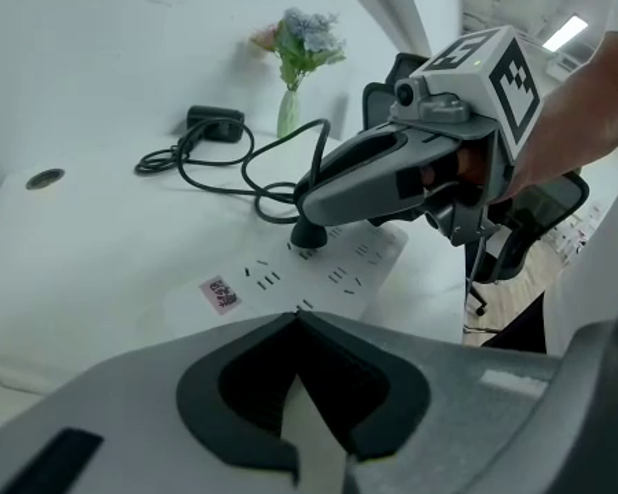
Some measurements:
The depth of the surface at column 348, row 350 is 7.2 cm.
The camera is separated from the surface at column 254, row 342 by 7.8 cm.
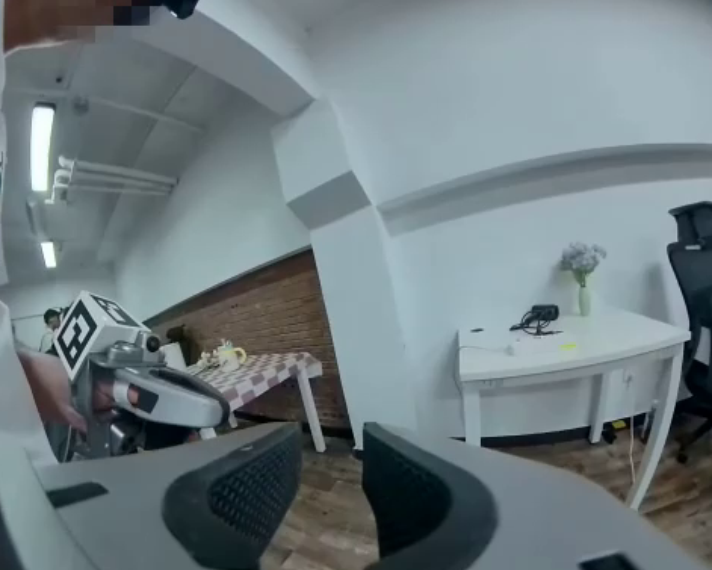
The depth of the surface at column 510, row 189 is 106.2 cm.
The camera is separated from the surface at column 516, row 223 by 106.1 cm.
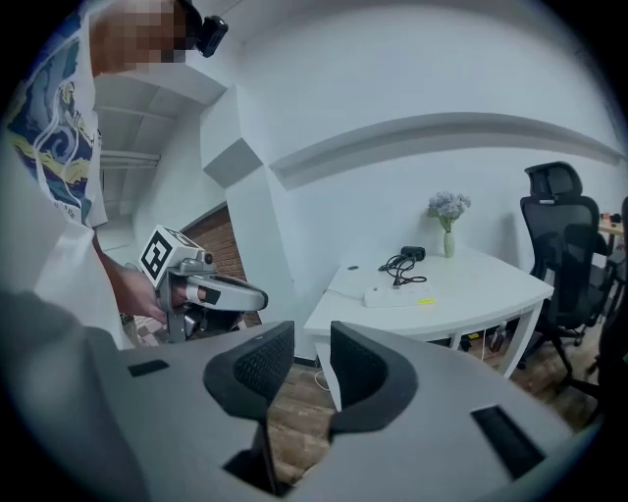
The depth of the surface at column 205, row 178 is 112.6 cm.
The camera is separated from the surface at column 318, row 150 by 80.3 cm.
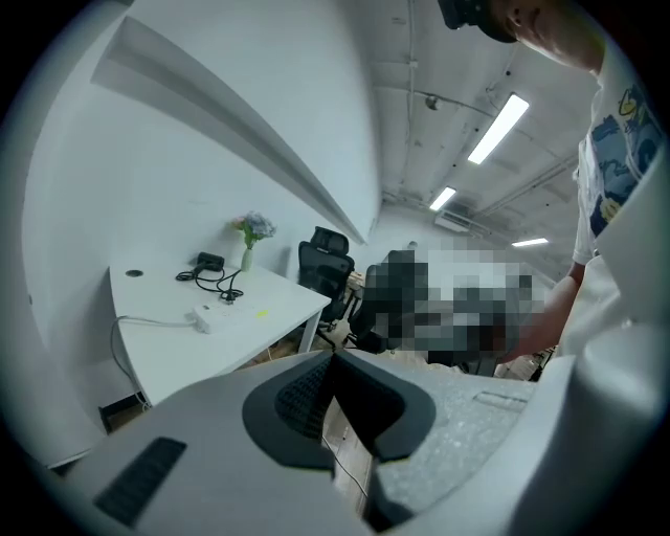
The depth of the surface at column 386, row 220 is 509.2 cm.
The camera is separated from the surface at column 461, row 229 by 418.7 cm.
